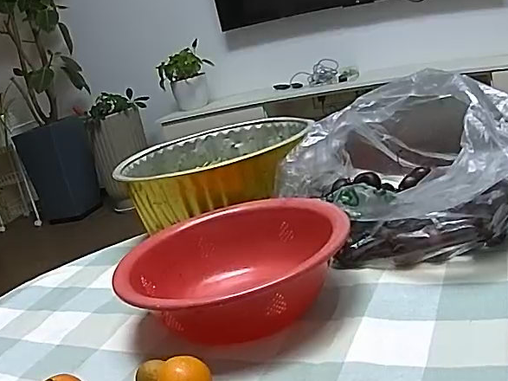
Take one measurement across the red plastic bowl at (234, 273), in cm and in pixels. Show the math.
Actual size ≈ 15.6 cm
Opposite edges: (125, 302), (338, 248)
Size in the image = √((338 − 125)² + (302 − 248)²) = 220 px
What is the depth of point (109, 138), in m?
2.480
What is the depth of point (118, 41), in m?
2.621
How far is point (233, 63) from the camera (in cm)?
253.6
